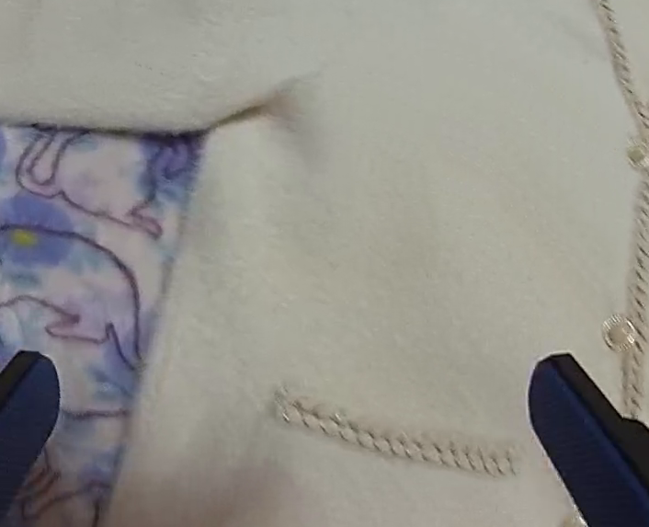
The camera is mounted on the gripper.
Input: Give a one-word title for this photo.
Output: Clothing
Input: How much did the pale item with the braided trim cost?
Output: Can't tell from the photo
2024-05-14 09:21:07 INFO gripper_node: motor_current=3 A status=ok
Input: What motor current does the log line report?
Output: 3 A
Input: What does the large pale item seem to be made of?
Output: Soft knitted fabric
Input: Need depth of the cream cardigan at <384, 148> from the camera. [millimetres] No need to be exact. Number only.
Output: 307
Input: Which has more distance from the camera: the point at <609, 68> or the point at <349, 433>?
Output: point at <609, 68>
